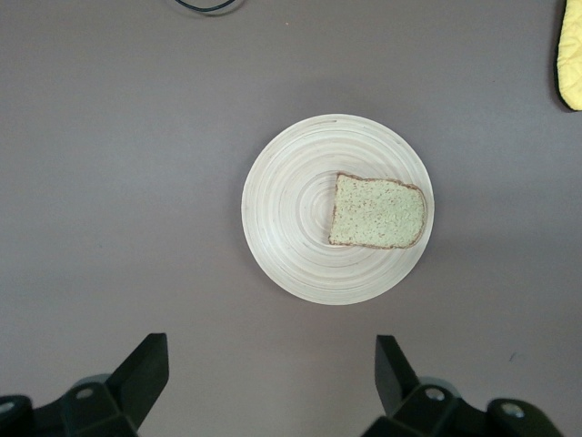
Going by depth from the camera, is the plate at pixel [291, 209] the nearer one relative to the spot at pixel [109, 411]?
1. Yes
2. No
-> 2. No
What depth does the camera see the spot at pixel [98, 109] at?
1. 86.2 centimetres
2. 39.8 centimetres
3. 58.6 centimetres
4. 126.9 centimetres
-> 3. 58.6 centimetres
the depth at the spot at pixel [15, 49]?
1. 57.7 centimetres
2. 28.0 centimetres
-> 1. 57.7 centimetres
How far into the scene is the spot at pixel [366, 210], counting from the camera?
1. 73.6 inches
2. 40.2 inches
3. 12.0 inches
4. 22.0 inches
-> 4. 22.0 inches
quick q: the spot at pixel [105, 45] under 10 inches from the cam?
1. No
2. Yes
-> 1. No
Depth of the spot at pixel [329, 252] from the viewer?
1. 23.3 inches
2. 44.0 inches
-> 1. 23.3 inches
